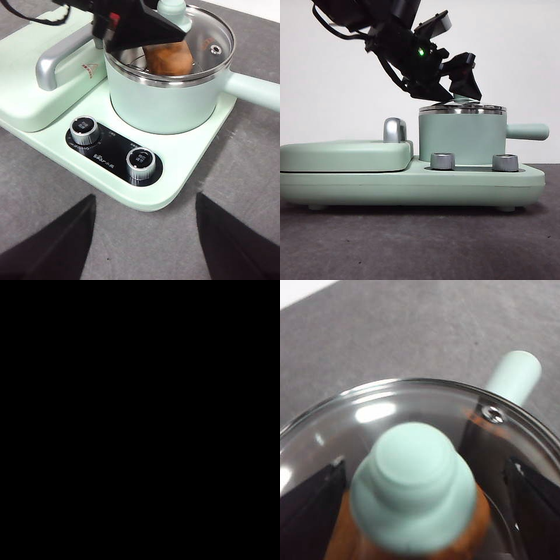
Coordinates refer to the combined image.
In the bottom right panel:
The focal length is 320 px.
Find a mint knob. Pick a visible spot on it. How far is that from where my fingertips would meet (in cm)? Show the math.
Where the fingertips would meet: pixel (428, 467), depth ≈ 12.3 cm
Mint knob: pixel (411, 486), depth ≈ 10.4 cm
Ahead = object depth - fingertip depth = 10.4 - 12.3 = -1.9 cm
Right of the fingertips ≈ -0.6 cm
Down from the fingertips ≈ 0.1 cm
Total distance = √(ahead² + right² + down²) = √((-1.9)² + (-0.6)² + 0.1²) = 2.0 cm
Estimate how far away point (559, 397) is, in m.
0.379
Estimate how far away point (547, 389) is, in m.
0.387
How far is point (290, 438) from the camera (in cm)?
16.6
